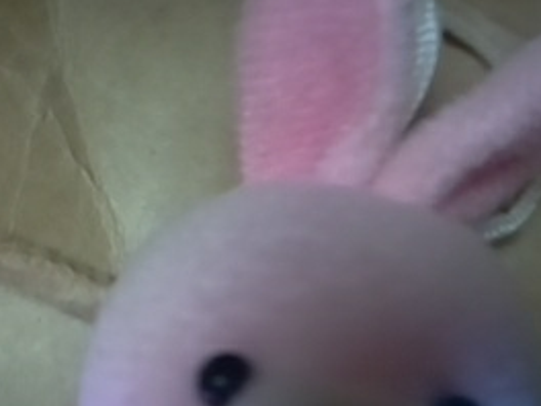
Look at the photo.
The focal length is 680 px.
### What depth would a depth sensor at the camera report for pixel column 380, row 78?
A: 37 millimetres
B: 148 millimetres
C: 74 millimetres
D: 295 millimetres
C: 74 millimetres

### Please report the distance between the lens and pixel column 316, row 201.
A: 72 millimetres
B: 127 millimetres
A: 72 millimetres

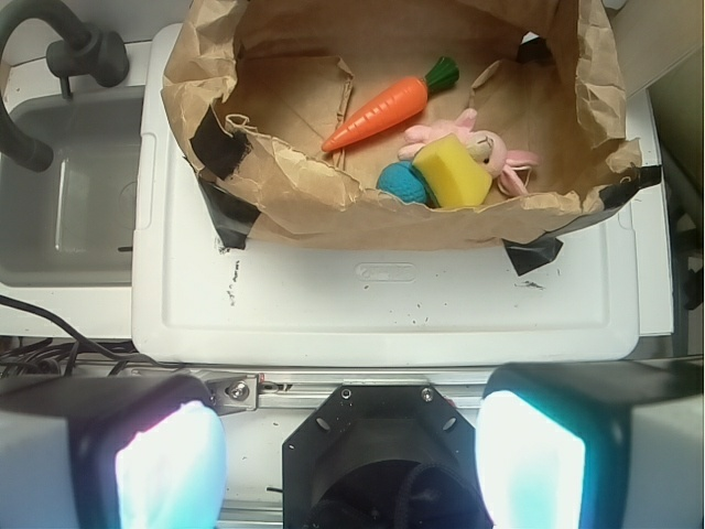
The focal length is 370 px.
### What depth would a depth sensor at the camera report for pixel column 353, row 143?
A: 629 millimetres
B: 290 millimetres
B: 290 millimetres

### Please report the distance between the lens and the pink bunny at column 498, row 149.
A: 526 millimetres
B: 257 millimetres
B: 257 millimetres

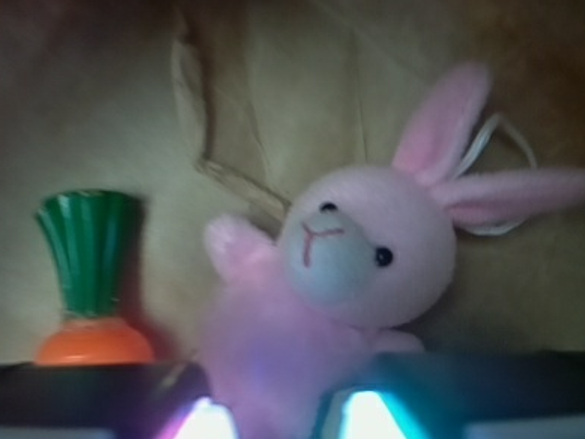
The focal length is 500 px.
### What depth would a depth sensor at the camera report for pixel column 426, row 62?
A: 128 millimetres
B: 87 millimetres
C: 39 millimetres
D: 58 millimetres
A: 128 millimetres

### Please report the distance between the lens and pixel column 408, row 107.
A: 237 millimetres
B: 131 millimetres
B: 131 millimetres

